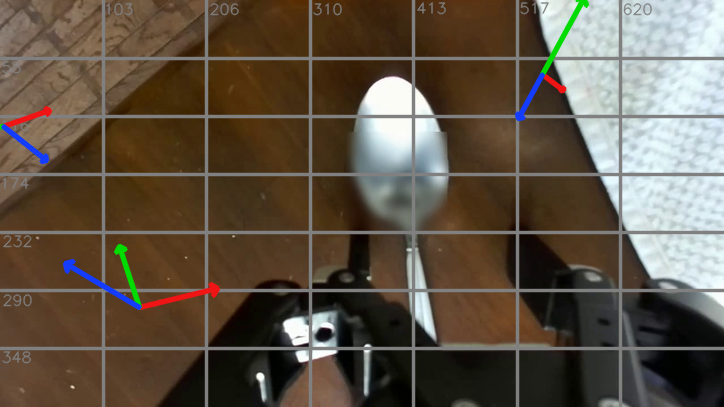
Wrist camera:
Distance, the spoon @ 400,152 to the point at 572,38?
0.070 m

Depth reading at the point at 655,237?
0.160 m

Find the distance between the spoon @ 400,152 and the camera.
0.143 m

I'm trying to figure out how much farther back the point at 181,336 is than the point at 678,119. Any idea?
0.047 m

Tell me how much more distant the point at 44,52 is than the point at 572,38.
0.799 m

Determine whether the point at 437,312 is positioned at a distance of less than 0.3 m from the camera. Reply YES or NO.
YES

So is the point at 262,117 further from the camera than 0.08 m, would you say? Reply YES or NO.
YES

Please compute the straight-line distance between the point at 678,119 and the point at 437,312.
0.116 m

